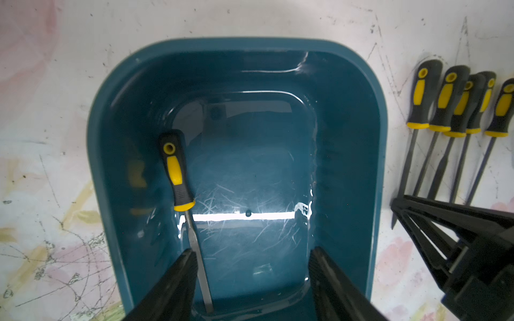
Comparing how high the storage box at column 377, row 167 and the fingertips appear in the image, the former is higher.
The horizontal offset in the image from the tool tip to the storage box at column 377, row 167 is 8 centimeters to the right.
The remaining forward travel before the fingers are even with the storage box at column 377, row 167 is 4 centimeters.
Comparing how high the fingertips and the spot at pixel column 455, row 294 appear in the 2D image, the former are higher.
